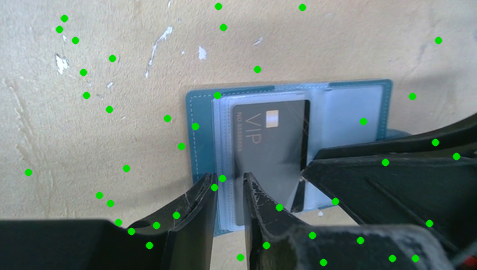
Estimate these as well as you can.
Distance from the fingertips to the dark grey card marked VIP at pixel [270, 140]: 3.9 cm.
